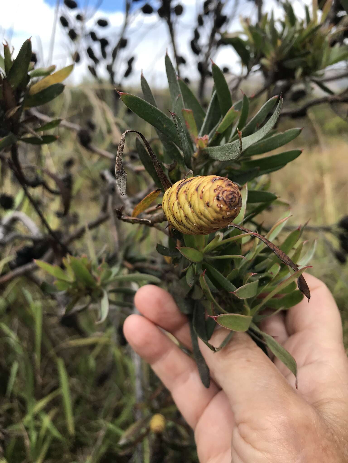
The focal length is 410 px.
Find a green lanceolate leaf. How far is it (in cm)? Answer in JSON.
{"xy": [161, 135], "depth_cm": 19.6}
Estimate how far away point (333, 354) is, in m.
0.243
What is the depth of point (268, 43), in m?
0.253
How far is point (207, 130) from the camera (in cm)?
20.6
